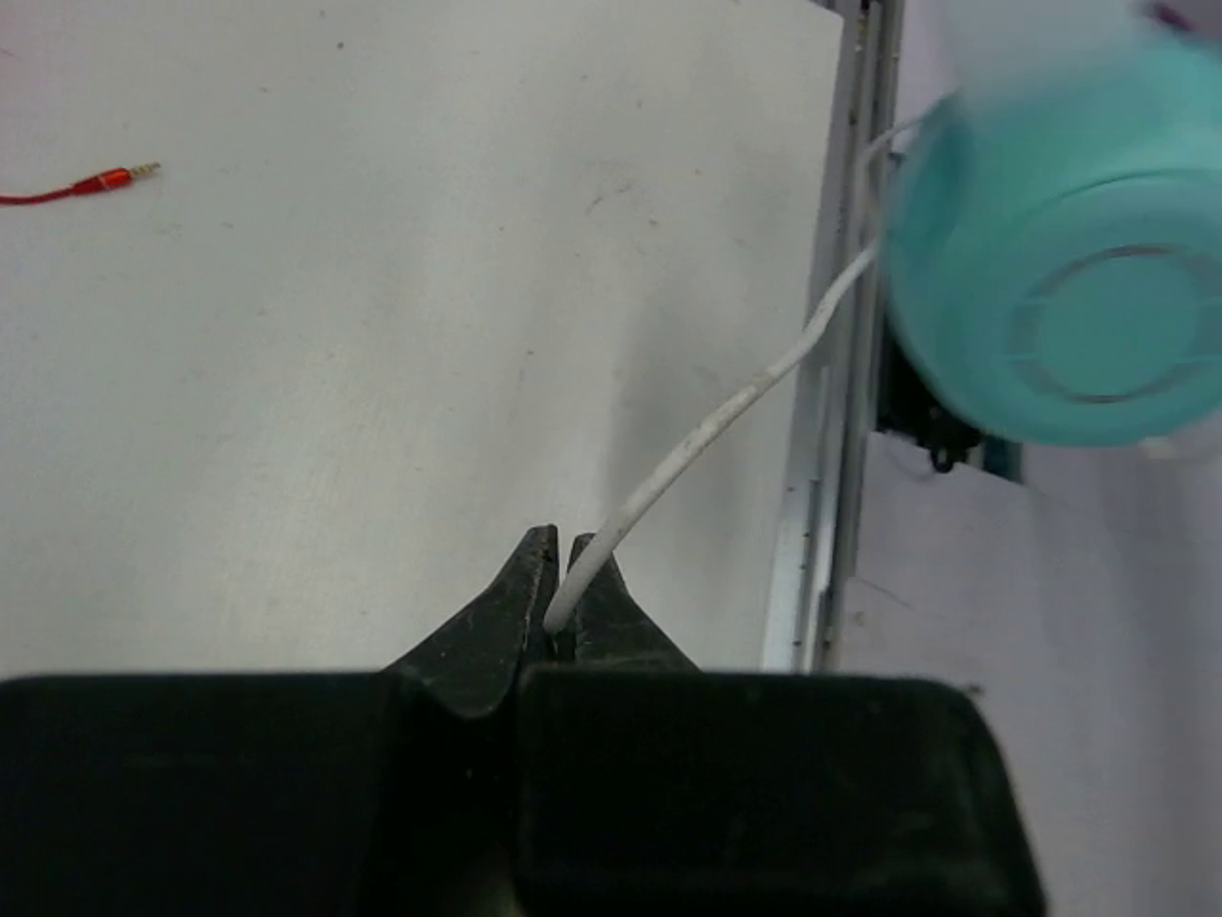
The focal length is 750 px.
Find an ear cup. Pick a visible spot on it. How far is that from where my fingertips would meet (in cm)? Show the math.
Where the fingertips would meet: at (569, 550), depth ≈ 14.9 cm
Ear cup: at (1060, 268), depth ≈ 14.1 cm
Forward = object depth − fingertip depth = 14.1 − 14.9 = -0.8 cm
Right of the fingertips ≈ 9.3 cm
Down from the fingertips ≈ -5.4 cm
Straight-line distance = √(forward² + right² + down²) = √((-0.8)² + 9.3² + (-5.4)²) = 10.8 cm
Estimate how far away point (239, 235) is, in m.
0.363
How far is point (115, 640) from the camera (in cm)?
30.3
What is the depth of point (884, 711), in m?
0.033
